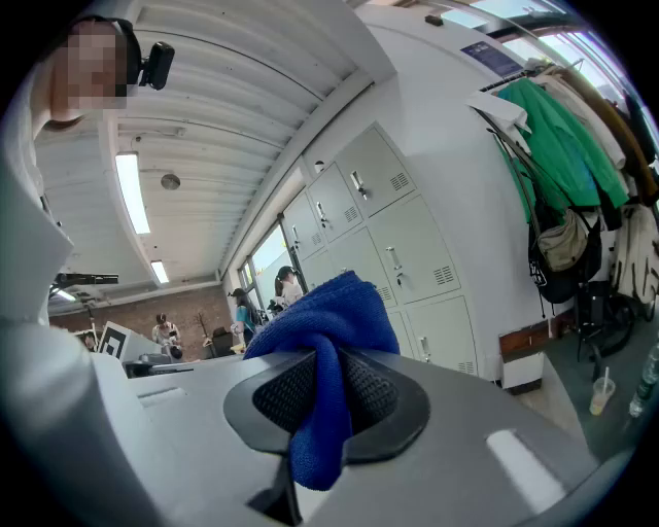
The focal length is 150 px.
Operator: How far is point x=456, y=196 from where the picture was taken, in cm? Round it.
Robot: It's roughly 79cm from the lens.
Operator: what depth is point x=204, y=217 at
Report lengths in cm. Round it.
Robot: I'd estimate 202cm.
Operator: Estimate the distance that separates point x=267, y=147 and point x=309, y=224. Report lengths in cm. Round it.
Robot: 134cm or so.
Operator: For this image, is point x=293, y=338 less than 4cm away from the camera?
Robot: nope
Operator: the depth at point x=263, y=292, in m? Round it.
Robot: Depth: 3.20m.
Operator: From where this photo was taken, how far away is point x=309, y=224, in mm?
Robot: Somewhere near 1014mm.
